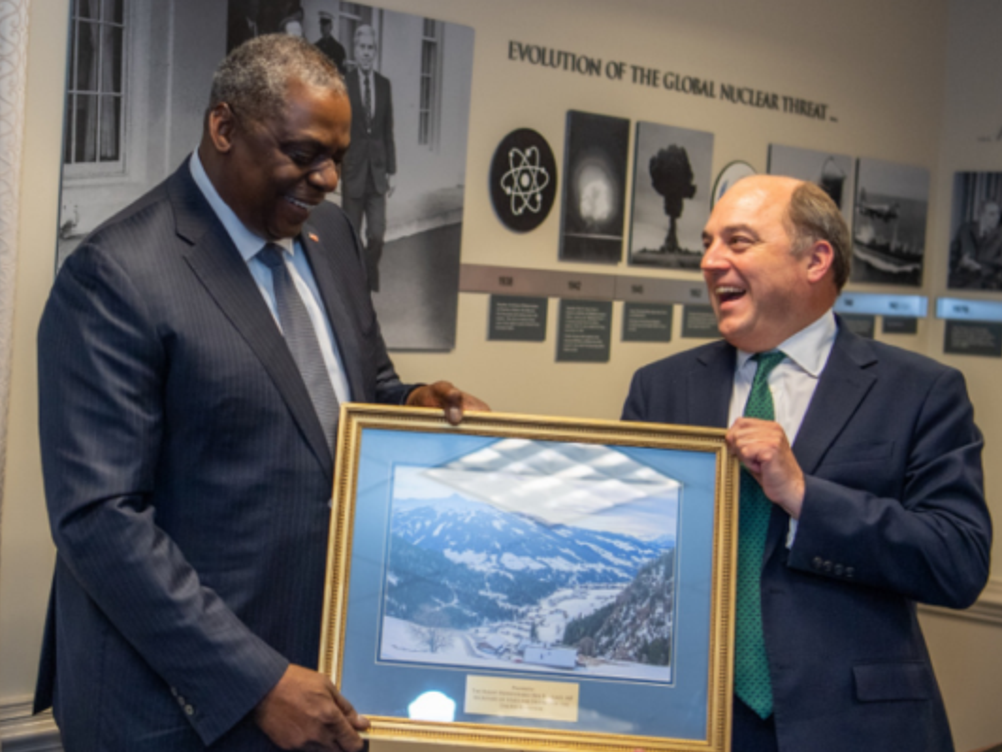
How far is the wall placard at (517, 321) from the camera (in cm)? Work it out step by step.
Edges: (488, 318), (546, 318)
True span ≈ 19.5 cm
Apparent span = 546 − 488 = 58 px
Focal length ≈ 1230 px
Distance from the camera = focal length × true span / apparent span = 1230 × 19.5 / 58 = 413.5 cm
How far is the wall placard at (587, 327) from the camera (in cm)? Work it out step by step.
Edges: (583, 300), (583, 362)
True span ≈ 21.8 cm
Apparent span = 362 − 300 = 62 px
Distance from the camera = focal length × true span / apparent span = 1230 × 21.8 / 62 = 432.5 cm
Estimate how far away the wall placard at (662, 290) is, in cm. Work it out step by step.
Edges: (615, 287), (708, 295)
True span ≈ 34.4 cm
Apparent span = √((708 − 615)² + (295 − 287)²) = 93 px
Distance from the camera = focal length × true span / apparent span = 1230 × 34.4 / 93 = 455.0 cm
